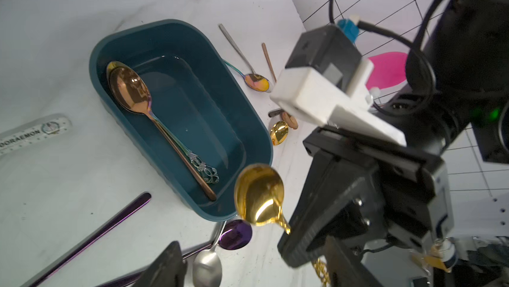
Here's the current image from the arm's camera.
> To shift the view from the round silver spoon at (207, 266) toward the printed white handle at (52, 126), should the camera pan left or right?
left
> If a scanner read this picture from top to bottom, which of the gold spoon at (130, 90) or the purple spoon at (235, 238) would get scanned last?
the purple spoon
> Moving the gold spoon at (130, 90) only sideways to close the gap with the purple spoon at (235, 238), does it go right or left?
right
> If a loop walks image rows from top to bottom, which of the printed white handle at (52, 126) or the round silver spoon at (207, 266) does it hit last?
the round silver spoon
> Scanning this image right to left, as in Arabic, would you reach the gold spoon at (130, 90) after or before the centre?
after
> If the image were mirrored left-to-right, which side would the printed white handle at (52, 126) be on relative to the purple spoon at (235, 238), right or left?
right
